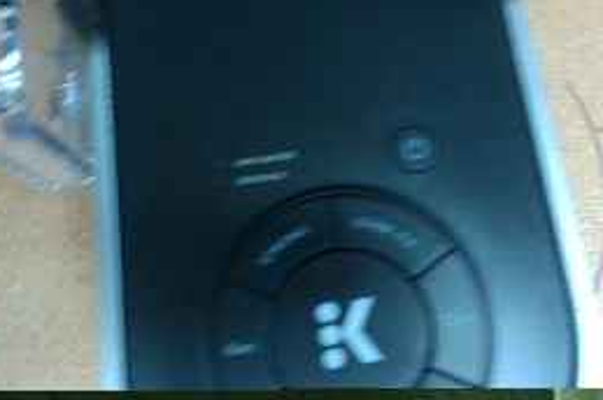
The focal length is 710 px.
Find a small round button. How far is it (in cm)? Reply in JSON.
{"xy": [350, 319], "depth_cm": 17.4}
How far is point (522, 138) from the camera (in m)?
0.186
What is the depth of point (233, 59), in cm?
19.2
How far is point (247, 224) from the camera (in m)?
0.180
